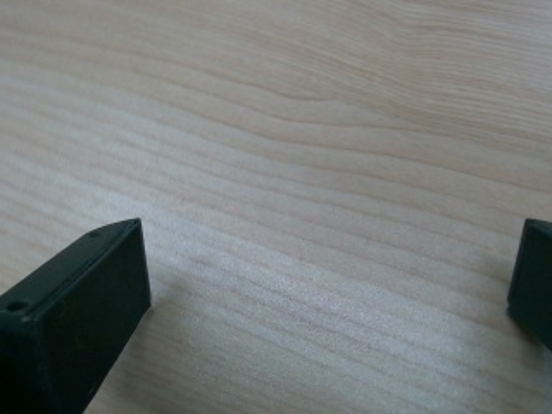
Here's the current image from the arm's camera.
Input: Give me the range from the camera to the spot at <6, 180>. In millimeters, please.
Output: 124
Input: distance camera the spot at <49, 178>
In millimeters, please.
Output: 123
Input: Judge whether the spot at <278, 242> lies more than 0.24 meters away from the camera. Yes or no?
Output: no
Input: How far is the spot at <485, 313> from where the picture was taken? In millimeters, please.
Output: 93
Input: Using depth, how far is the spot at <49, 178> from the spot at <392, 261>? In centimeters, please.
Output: 10.9
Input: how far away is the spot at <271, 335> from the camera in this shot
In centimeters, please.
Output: 9.5
